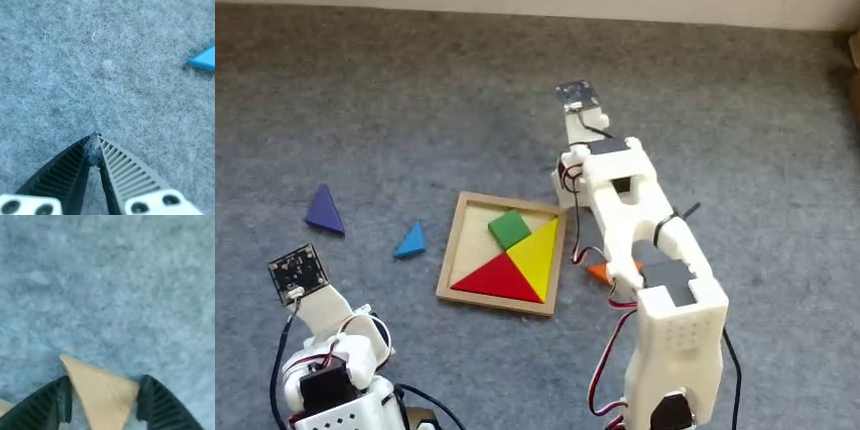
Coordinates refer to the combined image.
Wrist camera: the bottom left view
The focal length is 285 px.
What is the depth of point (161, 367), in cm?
11.9
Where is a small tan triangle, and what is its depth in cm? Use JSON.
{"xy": [101, 410], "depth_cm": 11.2}
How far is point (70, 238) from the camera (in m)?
0.11
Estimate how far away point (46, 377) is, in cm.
12.0
